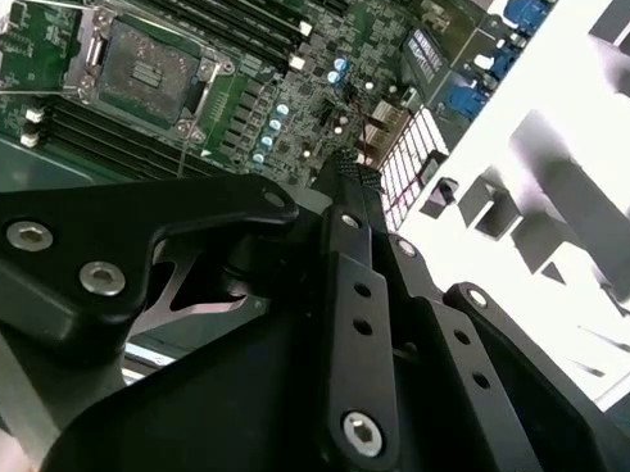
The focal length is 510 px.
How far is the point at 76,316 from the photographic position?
67mm

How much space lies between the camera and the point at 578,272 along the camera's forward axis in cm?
44.3

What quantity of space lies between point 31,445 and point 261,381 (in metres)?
0.032

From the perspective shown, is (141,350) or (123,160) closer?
(141,350)

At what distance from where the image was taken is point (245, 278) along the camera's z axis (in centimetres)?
10.8

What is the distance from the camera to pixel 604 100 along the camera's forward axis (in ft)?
1.170

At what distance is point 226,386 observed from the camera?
0.232ft

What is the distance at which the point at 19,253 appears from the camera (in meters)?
0.070

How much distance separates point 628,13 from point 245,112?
242 mm

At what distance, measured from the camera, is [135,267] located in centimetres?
7.8

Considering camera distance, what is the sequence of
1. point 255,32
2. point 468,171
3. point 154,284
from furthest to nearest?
1. point 255,32
2. point 468,171
3. point 154,284

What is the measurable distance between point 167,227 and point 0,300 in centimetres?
2.8

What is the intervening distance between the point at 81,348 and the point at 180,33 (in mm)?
297

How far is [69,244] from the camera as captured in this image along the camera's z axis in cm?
7.6

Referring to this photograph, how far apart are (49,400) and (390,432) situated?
45 mm

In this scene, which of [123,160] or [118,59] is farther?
[123,160]

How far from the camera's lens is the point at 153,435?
60 mm

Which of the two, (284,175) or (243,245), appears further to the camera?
(284,175)

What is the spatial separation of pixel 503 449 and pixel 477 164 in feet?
0.504

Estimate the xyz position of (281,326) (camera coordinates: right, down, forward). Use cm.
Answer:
(-0.6, 1.5, 8.7)

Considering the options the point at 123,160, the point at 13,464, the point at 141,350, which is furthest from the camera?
the point at 13,464

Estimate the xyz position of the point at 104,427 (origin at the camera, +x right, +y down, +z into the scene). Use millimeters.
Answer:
(-24, 22, 58)

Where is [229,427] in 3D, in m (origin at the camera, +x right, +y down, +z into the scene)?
(-0.011, 0.024, 0.065)
